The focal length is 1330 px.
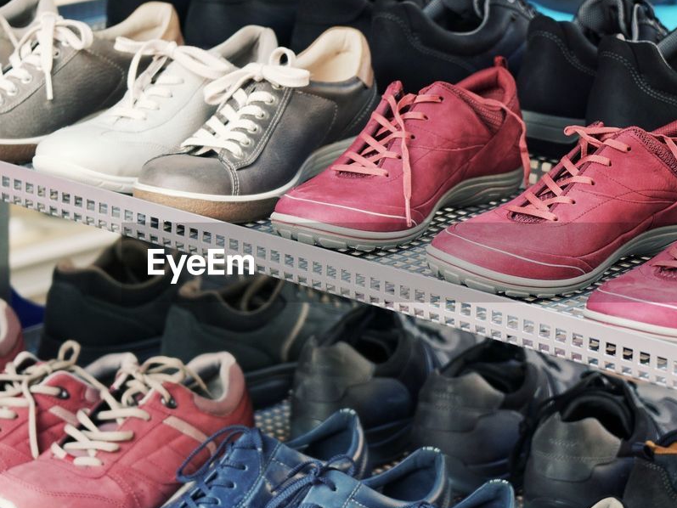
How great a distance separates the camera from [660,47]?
1598 mm

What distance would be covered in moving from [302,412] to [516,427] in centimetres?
30

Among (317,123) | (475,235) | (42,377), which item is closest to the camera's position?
(475,235)

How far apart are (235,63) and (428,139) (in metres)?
0.38

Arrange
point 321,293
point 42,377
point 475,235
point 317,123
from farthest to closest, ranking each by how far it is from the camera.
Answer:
point 321,293, point 42,377, point 317,123, point 475,235

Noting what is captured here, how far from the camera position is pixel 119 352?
6.99 feet

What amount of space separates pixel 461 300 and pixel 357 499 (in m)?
0.34

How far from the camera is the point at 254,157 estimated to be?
1.49 meters

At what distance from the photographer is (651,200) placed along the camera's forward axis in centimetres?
137

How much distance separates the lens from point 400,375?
75.4 inches

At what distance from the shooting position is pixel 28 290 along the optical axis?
3.42 m

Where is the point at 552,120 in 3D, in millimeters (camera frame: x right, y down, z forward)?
(270, -169, 1692)

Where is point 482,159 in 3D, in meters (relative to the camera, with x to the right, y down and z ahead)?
(0.16, -0.11, 1.53)

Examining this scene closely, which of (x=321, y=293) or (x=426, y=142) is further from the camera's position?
(x=321, y=293)

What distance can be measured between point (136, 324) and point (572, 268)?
3.44ft

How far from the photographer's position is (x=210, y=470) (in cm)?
164

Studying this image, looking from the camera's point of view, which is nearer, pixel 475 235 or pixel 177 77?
pixel 475 235

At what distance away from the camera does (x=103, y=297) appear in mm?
2160

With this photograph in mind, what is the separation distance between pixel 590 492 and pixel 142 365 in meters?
0.61

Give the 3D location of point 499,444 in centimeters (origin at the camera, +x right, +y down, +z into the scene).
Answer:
(22, 26, 182)

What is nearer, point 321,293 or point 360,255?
point 360,255

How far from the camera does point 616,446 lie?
5.55 ft

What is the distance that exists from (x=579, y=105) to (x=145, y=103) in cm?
54
